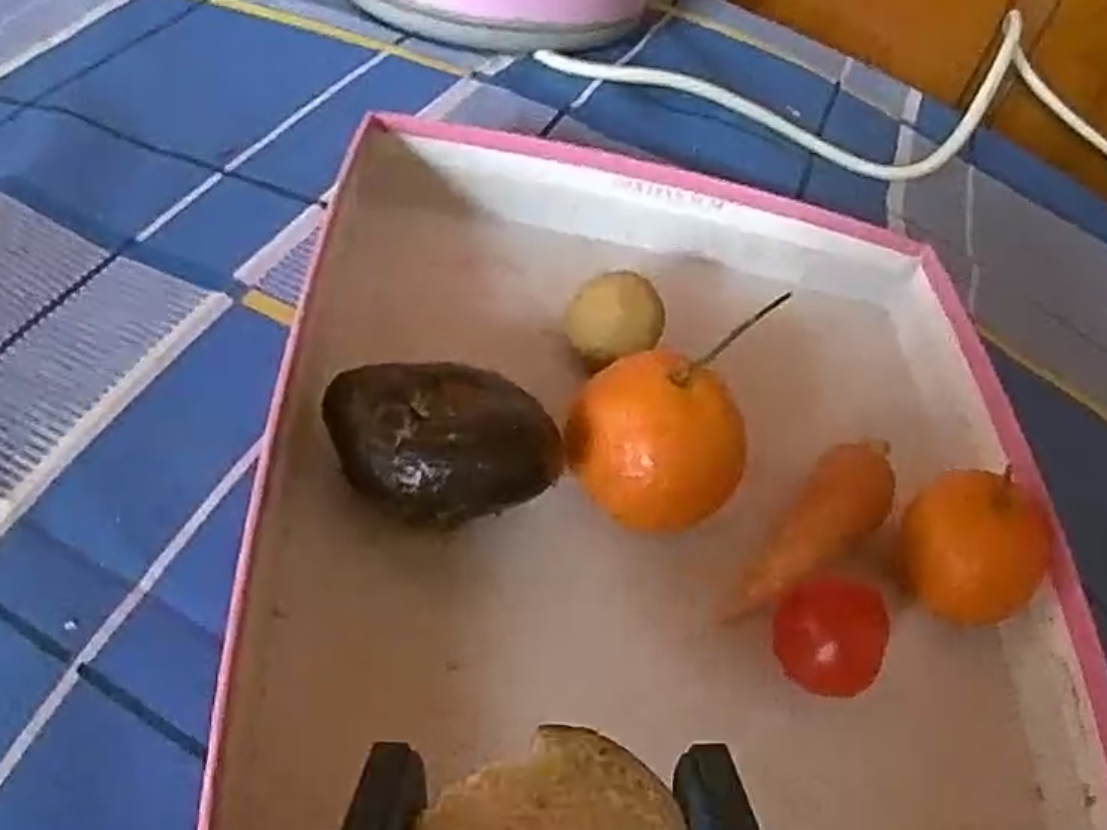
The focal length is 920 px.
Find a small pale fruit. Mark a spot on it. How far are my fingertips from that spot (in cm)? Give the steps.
Where the fingertips would meet: pixel (541, 765), depth ≈ 13.1 cm
Small pale fruit: pixel (613, 316), depth ≈ 23.1 cm
Forward = object depth − fingertip depth = 23.1 − 13.1 = 10.0 cm
Right of the fingertips ≈ 1.8 cm
Down from the fingertips ≈ -8.8 cm
Straight-line distance = √(forward² + right² + down²) = √(10.0² + 1.8² + (-8.8)²) = 13.4 cm
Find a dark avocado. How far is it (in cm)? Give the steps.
Location: (447, 445)
Edges: (333, 445), (560, 445)
Size in pixels = 560 − 333 = 227 px
Real size ≈ 4.7 cm
Depth = focal length × real size / size in pixels = 920 × 4.7 / 227 = 19.0 cm
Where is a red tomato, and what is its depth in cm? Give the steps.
Location: (830, 628)
Edges: (830, 577), (830, 695)
Size in pixels = 695 − 577 = 118 px
Real size ≈ 2.6 cm
Depth = focal length × real size / size in pixels = 920 × 2.6 / 118 = 20.3 cm
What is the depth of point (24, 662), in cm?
16.2
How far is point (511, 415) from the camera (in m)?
0.190
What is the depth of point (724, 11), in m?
0.437
